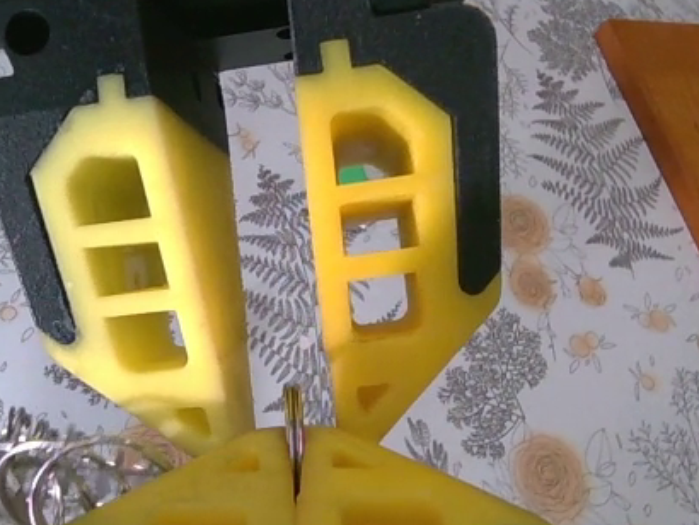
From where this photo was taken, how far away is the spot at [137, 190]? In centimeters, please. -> 10.3 centimeters
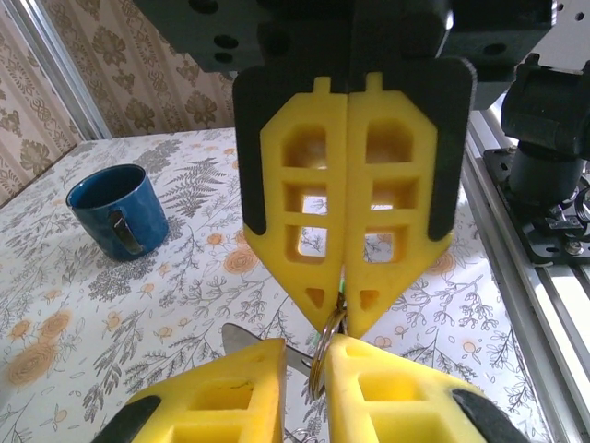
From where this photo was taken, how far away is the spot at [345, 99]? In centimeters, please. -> 7.7 centimeters
